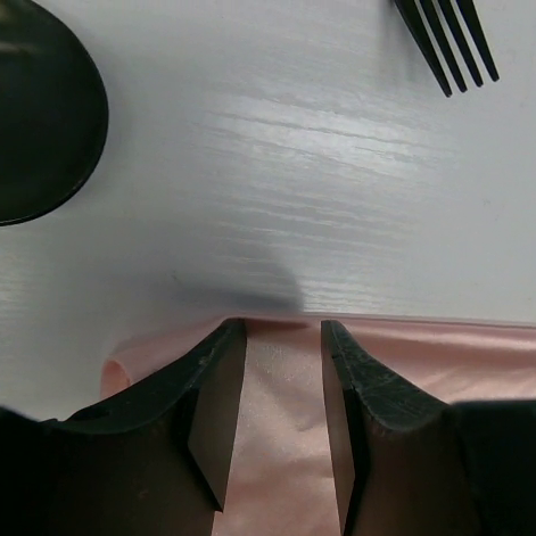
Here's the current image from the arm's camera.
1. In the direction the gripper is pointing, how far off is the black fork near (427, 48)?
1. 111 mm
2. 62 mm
2.
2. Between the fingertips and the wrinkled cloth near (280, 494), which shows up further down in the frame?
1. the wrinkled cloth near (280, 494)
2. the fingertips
1.
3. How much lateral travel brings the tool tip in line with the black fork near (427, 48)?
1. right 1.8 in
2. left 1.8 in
1.
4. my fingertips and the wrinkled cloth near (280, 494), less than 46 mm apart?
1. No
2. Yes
1.
